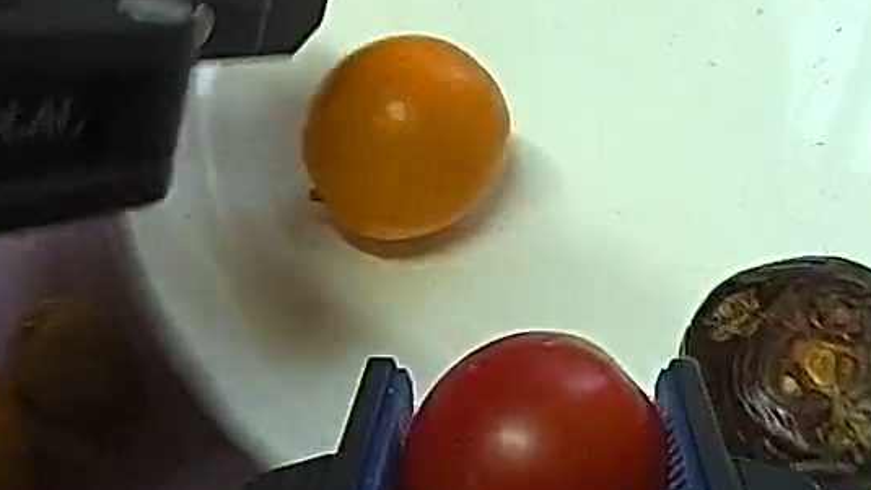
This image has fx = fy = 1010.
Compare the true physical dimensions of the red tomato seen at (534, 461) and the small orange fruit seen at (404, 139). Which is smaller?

red tomato

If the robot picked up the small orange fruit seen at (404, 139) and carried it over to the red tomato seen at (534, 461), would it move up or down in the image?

down

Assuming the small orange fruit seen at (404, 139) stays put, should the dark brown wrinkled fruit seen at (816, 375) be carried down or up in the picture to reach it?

up

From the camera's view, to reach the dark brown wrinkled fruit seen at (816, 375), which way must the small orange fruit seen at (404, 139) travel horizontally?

right

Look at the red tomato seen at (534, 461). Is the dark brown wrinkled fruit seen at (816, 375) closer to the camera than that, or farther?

farther

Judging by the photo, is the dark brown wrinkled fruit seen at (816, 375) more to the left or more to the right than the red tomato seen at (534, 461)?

right

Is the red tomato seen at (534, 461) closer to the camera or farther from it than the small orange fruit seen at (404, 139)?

closer

